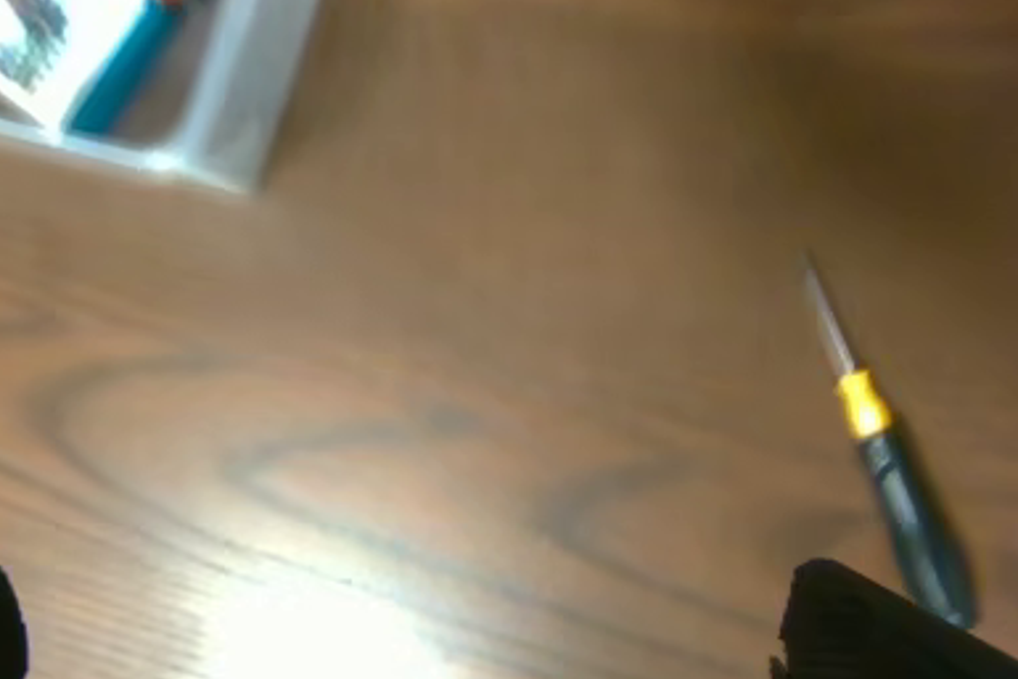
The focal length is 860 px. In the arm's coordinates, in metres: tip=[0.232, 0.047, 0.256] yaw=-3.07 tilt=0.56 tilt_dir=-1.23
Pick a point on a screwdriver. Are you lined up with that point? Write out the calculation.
Screwdriver: at (918, 532)
Going straight down, the gripper lands at: (496, 470)
Offset right in the picture ~ 0.158 m
Offset up in the picture ~ -0.020 m
Picture right, in the arm's axes = (cos(yaw), sin(yaw)) = (cos(-3.07), sin(-3.07)) = (-0.997, -0.072)
Picture up, in the arm's axes = (-sin(yaw), cos(yaw)) = (0.072, -0.997)
Move = offset right * picture right + offset up * picture up = 0.158 * (-0.997, -0.072) + (-0.020) * (0.072, -0.997) = (-0.159, 0.009) m
New position = tip + move = (0.232, 0.047) + (-0.159, 0.009) = (0.073, 0.056) m
Length of the move = sqrt((-0.159)**2 + 0.009**2) = 0.159 m
Lined up (within 0.02 m)? 0.159 >= 0.02, so no
